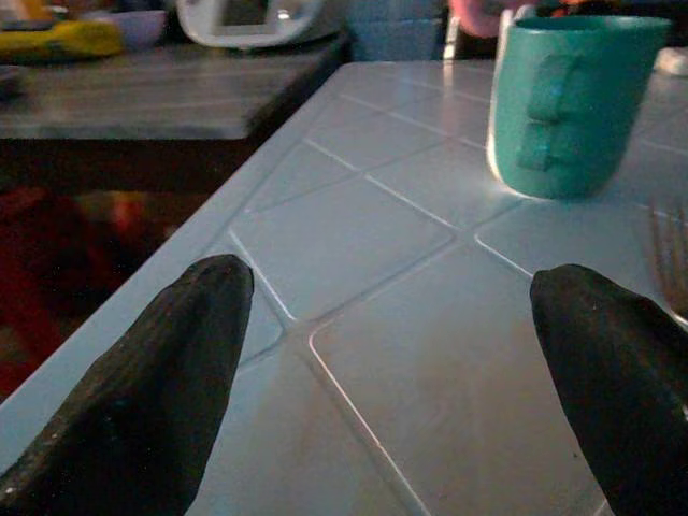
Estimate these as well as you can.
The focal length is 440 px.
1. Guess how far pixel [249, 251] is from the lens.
roughly 22 centimeters
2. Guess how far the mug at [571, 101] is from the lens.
roughly 21 centimeters
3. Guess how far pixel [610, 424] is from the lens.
roughly 7 centimeters
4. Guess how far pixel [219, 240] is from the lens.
roughly 23 centimeters
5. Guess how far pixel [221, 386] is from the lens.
roughly 8 centimeters
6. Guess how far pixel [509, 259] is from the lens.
roughly 20 centimeters
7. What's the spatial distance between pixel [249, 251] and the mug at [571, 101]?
roughly 18 centimeters
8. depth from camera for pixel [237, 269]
roughly 9 centimeters
